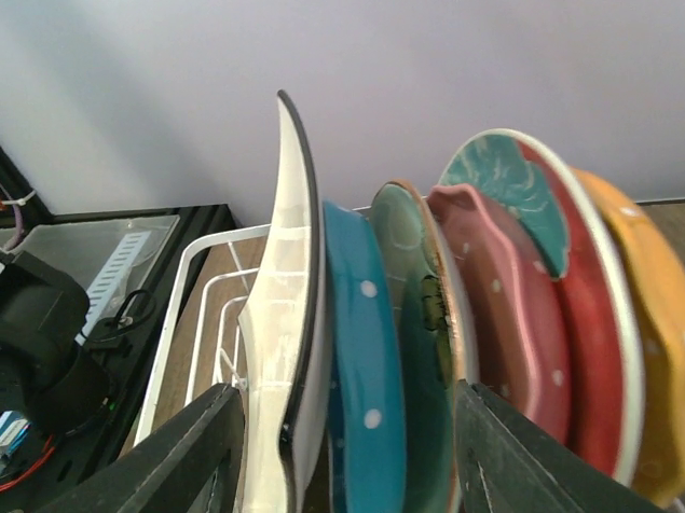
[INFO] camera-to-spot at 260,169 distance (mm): 548
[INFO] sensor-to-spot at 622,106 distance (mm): 459
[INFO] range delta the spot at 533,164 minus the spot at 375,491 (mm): 27
